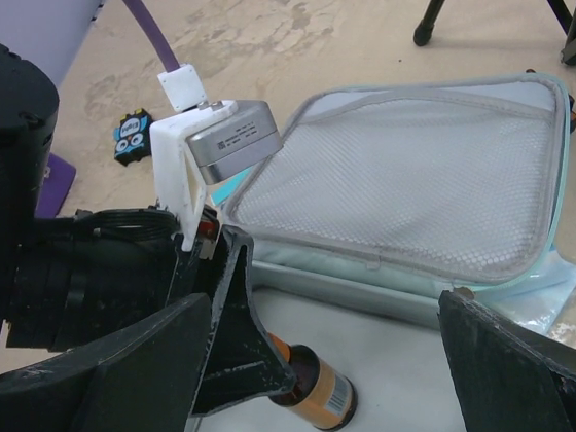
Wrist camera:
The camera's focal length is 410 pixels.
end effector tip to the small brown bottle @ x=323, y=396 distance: 15.6 centimeters
